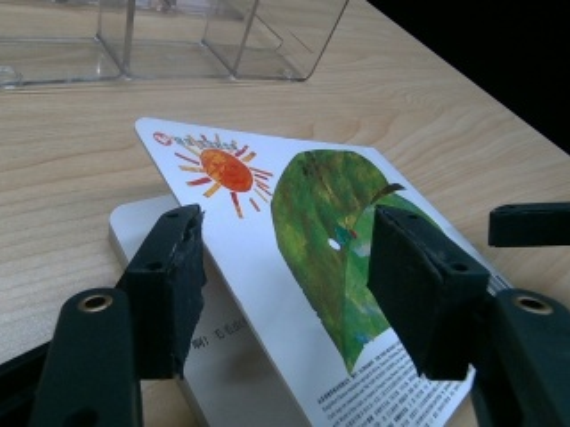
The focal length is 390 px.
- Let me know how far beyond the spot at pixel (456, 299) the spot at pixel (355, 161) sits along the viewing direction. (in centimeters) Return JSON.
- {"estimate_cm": 15.2}
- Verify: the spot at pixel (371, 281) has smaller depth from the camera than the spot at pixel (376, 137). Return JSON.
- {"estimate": true}
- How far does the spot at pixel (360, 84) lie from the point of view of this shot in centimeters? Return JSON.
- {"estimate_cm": 36.9}
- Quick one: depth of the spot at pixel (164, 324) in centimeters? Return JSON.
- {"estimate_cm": 7.0}
